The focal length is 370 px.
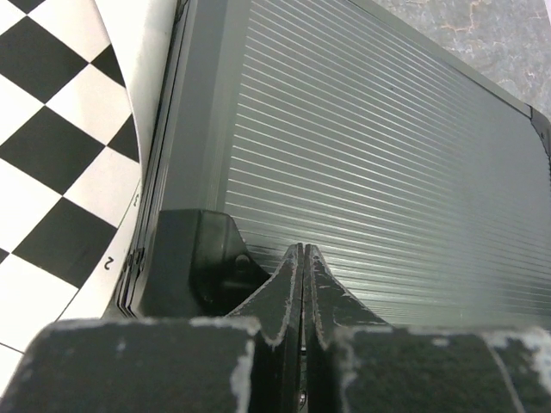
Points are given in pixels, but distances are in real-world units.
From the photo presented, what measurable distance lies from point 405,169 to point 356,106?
4.6 cm

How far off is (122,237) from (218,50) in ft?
0.399

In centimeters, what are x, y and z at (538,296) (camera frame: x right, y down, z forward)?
(19.8, 6.8, 26.1)

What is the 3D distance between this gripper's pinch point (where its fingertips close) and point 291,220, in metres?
0.023

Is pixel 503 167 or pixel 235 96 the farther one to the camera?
pixel 503 167

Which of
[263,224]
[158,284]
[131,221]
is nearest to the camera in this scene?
[158,284]

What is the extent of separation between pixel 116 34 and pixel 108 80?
51mm

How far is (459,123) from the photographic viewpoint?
24.6 cm

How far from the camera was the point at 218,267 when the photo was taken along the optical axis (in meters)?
0.143

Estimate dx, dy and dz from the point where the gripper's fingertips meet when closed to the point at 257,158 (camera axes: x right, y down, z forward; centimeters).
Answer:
(-1.9, -4.0, 1.5)

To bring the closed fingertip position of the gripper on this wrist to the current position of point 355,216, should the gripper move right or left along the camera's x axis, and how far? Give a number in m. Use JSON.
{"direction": "right", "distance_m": 0.029}

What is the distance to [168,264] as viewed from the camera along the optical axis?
0.454 ft

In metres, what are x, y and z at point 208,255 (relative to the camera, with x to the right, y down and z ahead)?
(-0.025, 0.018, 0.142)

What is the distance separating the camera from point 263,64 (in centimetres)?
17.4

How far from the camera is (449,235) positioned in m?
0.220

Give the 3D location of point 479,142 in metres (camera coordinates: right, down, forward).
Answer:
(0.147, -0.046, 0.256)

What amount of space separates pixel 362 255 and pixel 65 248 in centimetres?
15.8

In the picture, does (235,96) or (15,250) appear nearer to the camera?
(235,96)

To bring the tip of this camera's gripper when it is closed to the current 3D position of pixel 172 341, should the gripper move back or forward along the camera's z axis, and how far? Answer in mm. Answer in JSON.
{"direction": "back", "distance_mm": 115}

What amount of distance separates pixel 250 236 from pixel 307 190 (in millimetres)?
37

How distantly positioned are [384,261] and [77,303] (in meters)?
0.164

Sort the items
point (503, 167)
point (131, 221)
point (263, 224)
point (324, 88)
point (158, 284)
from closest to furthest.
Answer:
point (158, 284), point (263, 224), point (324, 88), point (131, 221), point (503, 167)

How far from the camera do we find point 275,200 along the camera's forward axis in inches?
6.50

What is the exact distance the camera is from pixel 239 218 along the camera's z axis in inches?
6.12

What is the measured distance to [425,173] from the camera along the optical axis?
0.718 ft

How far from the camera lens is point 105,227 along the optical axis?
0.220m
